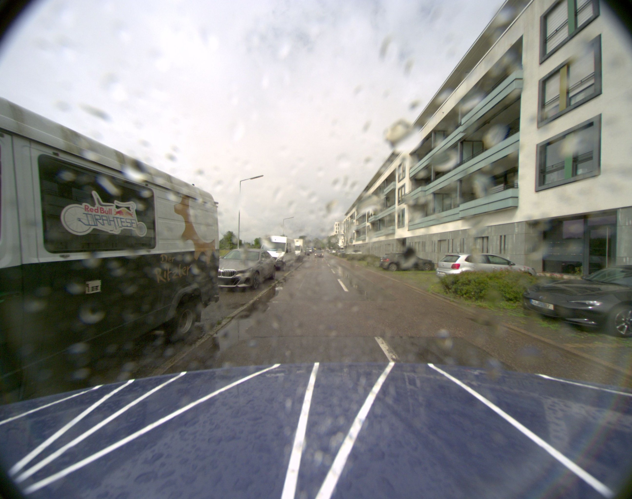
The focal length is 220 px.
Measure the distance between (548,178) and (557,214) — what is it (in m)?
2.14

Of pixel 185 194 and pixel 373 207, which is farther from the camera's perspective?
pixel 373 207

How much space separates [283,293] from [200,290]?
4434 mm

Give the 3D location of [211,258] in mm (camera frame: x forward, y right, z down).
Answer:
(4597, -2183, 144)

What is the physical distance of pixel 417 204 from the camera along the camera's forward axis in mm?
30122

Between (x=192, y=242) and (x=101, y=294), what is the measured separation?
1755 millimetres

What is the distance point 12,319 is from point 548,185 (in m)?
18.0

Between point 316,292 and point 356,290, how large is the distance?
1675 mm

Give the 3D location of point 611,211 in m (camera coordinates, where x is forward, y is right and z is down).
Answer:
(9.45, 12.55, -1.72)

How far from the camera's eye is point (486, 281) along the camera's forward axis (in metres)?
6.74

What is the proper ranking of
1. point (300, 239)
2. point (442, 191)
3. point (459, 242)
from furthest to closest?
point (300, 239) > point (442, 191) > point (459, 242)

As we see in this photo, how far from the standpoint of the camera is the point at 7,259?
156 centimetres

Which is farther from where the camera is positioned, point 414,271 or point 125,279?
point 414,271

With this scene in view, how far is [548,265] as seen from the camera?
42.5ft

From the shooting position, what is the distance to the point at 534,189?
12529 mm

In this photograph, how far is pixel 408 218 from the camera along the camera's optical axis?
3033 cm

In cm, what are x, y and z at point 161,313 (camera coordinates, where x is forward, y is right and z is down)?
(314, -221, 87)

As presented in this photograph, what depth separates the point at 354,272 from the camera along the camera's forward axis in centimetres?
1602

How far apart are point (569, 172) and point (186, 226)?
16.3 metres

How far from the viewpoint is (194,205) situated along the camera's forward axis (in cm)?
397

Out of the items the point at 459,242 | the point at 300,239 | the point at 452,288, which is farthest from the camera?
the point at 300,239

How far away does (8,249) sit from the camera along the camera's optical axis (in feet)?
5.12

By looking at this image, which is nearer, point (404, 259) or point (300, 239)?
point (404, 259)
